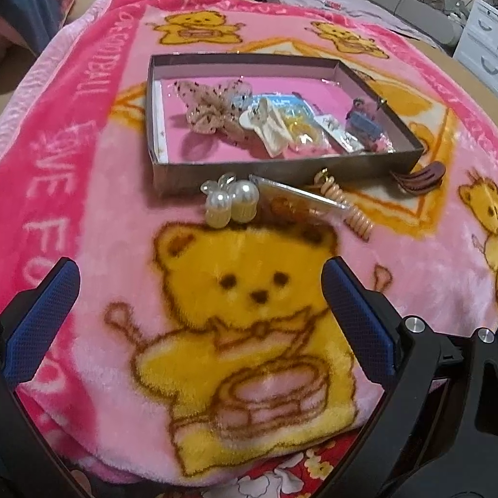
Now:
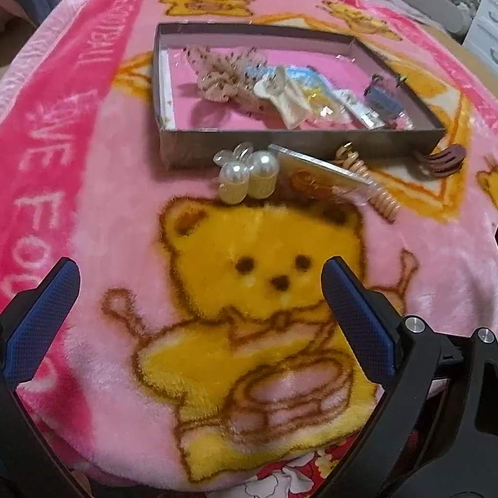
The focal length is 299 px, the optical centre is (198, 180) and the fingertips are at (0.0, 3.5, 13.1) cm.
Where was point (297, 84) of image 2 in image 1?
[280, 113]
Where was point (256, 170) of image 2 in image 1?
[238, 198]
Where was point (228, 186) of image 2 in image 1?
[213, 212]
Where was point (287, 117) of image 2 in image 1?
[271, 145]
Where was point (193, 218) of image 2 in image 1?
[183, 241]
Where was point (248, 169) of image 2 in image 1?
[230, 197]
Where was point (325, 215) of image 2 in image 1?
[304, 236]
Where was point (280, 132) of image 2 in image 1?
[261, 163]
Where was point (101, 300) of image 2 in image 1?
[104, 312]
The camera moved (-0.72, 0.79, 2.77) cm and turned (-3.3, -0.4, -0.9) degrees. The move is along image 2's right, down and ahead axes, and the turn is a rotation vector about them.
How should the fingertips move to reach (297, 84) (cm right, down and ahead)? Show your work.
In image 1: (280, 113)
Lens distortion: too large to triangulate
Depth ≈ 28.0 cm
Right of the camera ≈ 10.0 cm
Down from the camera ≈ -9.7 cm
Offset = (right, down, depth) - fingertips = (10.0, -9.7, 28.0) - (0.0, 3.5, 13.1) = (10.0, -13.2, 14.9) cm
Would the fingertips close on that exact spot? no
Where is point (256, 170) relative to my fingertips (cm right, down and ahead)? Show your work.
In image 1: (238, 198)
Lens distortion: small
Corrected for the turn = (238, 198) rotated by (3.3, 0.4, 0.9) degrees = (240, 181)
Disparity in x = 240 - 256 = -16 px
Pixels from centre = 240 - 198 = 42 px
Depth = (focal length · move right - pixels from centre · move ahead) / disparity = (299 · (-0.72) - 42 · 2.77) / (-16) = (-215.28 - 116.34) / (-16) = -331.62 / (-16) = 20.7 cm
Right of the camera = (x - centre x) · depth / focal length = (256 - 198) · 20.7 / 299 = 4.0 cm
Down from the camera = (y - centre y) · depth / focal length = (170 - 180) · 20.7 / 299 = -0.7 cm
Offset = (right, down, depth) - fingertips = (4.0, -0.7, 20.7) - (0.0, 3.5, 13.1) = (4.0, -4.2, 7.6) cm
Would the fingertips close on that exact spot? no
